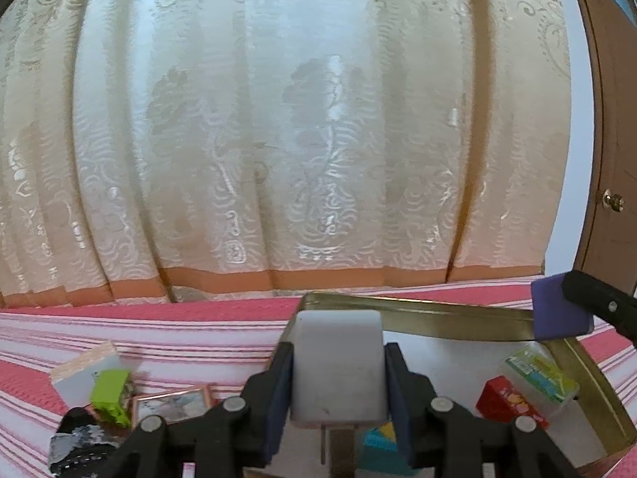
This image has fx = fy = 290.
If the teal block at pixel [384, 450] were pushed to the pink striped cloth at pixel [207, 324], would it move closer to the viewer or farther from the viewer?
Farther.

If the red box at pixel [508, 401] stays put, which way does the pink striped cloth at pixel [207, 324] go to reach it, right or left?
Right.

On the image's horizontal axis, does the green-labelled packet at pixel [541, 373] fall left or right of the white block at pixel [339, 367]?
Right.

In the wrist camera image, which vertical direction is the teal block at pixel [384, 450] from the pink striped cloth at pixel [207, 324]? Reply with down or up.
Down.

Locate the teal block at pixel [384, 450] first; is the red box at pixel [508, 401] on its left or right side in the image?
Right.

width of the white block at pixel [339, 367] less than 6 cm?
Yes.

